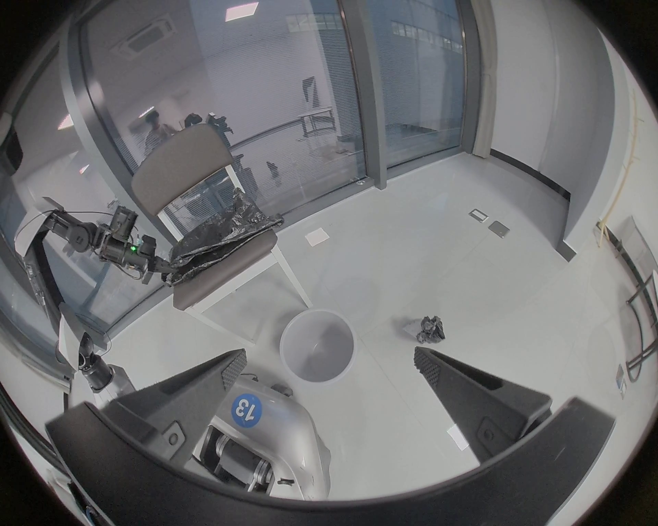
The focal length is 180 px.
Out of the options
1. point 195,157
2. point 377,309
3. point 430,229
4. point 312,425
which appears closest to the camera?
point 312,425

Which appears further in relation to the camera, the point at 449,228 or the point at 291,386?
the point at 449,228

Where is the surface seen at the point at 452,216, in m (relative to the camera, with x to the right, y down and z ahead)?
(0.818, -0.309, 1.007)

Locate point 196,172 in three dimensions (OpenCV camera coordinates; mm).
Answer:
(-491, -337, 522)

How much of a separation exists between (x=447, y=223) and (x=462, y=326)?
65.4cm

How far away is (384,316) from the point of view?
28.53 inches

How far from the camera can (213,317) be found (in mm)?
883

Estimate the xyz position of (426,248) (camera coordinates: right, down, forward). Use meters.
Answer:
(0.534, -0.084, 0.897)

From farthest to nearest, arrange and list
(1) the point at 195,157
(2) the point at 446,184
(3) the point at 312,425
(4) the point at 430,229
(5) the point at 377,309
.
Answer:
(2) the point at 446,184 > (4) the point at 430,229 > (5) the point at 377,309 > (1) the point at 195,157 > (3) the point at 312,425

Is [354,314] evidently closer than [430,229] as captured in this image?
Yes

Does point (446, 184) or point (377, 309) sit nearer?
point (377, 309)

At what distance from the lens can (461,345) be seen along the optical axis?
567 millimetres

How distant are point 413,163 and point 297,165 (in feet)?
3.620

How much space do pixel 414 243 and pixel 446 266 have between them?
0.703 ft

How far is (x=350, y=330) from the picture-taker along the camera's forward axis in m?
0.491

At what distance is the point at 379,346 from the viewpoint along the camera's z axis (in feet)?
2.137

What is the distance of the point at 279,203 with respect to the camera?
46.98 inches

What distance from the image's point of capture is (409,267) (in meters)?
0.848

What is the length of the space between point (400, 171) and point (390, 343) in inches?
55.59

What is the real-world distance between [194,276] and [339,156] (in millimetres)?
1194

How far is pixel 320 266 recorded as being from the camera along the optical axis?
96.5cm

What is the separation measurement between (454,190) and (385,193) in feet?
1.883

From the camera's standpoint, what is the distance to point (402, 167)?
4.609ft
